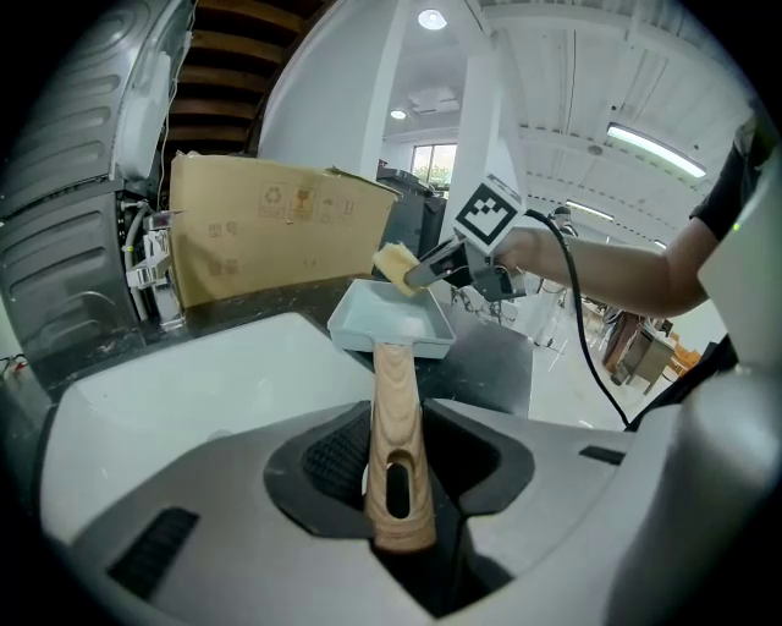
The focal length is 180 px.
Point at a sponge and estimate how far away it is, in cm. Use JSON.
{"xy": [395, 259], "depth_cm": 29.5}
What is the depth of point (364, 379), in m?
0.210
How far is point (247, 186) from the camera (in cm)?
24.4
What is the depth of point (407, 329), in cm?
30.2
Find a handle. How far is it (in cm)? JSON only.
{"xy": [397, 438], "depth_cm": 9.1}
